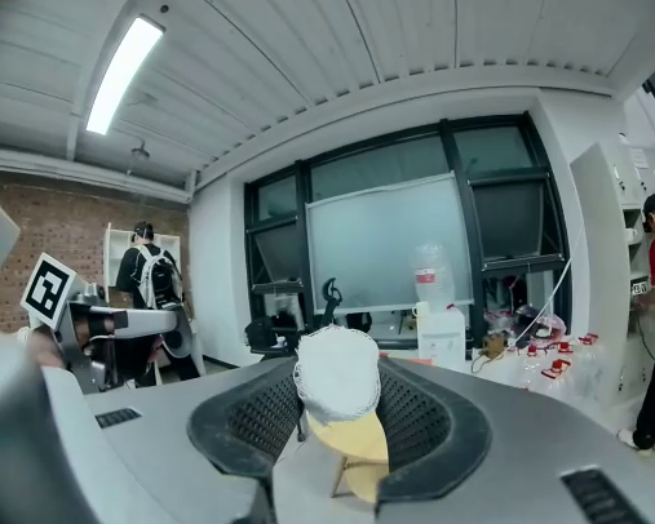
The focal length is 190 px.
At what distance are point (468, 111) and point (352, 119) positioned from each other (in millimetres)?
1146

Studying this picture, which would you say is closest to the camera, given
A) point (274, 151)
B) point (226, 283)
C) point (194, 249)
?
point (274, 151)

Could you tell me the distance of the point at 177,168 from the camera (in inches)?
91.07

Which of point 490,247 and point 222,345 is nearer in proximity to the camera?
point 490,247

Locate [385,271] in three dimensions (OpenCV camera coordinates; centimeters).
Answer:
(56.7, 9.6, 185.0)

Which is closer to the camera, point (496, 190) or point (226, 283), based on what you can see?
point (496, 190)

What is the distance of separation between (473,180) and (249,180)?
266.9cm

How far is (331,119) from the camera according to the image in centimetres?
167.0

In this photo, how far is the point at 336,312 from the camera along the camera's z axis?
6.831ft

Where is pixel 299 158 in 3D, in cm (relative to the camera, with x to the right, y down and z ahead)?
(-35.1, -122.9, 215.6)

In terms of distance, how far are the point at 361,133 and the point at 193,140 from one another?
1.935 m

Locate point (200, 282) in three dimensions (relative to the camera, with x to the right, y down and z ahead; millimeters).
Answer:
(-1865, 291, 2637)

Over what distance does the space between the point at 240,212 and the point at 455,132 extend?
2.771m

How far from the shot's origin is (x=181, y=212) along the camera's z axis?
107.19 inches

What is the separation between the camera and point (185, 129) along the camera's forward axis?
5.452ft

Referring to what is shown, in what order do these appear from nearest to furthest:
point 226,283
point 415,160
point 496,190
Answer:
1. point 496,190
2. point 415,160
3. point 226,283

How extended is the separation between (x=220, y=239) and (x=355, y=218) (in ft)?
5.849

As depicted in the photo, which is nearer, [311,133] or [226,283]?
[311,133]

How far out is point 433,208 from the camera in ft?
5.403

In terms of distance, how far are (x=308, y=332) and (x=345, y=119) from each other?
223.6 cm

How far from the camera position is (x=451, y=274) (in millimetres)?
1114

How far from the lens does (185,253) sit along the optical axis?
2.752m

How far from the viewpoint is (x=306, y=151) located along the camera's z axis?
204.5cm
